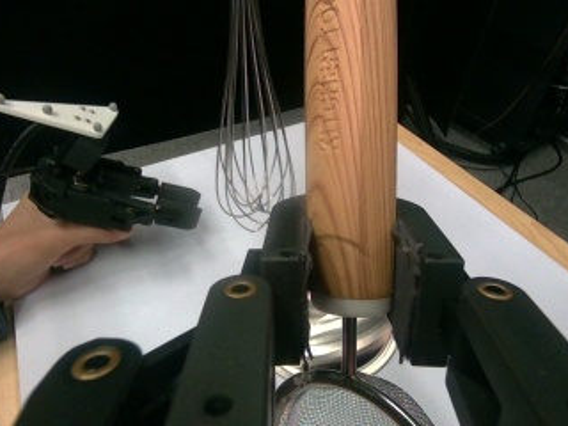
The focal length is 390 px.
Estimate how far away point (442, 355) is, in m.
0.08
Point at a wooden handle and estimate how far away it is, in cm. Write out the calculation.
Location: (350, 25)
Edges: (307, 157), (394, 157)
Size in the image = 394 − 307 = 87 px
Real size ≈ 2.0 cm
Depth = focal length × real size ÷ size in the image = 390 × 2.0 ÷ 87 = 9.0 cm
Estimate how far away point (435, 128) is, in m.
1.55
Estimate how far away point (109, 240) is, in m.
0.34
